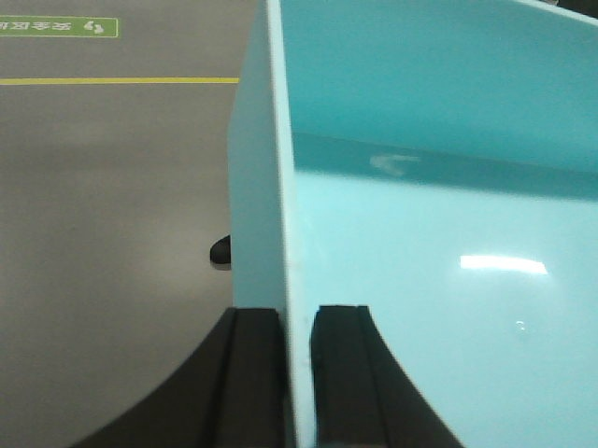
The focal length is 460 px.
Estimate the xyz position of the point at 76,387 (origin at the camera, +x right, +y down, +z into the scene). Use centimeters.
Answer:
(-54.2, 47.6, 119.4)

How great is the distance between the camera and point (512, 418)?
18.6 centimetres

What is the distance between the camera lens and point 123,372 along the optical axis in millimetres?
1256

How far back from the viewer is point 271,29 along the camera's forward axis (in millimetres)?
155

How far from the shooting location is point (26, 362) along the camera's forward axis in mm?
1212

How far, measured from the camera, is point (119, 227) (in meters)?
1.46

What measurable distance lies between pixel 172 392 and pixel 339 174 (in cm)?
14.7

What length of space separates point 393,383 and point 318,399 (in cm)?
1.5

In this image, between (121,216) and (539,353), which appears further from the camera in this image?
(121,216)

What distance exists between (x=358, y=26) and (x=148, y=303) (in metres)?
1.26

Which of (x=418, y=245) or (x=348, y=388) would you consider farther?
(x=418, y=245)

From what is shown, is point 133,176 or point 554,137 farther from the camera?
point 133,176

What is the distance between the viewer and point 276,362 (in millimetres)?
100

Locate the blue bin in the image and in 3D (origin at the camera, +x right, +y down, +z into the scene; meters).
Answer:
[430, 233], at (0.068, 0.015, 0.220)

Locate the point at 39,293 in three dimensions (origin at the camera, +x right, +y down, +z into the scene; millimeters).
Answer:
(-695, 255, 1305)

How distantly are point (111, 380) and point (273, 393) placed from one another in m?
1.34

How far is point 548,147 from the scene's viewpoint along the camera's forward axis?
0.928ft

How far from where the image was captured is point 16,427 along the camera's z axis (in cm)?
123.9
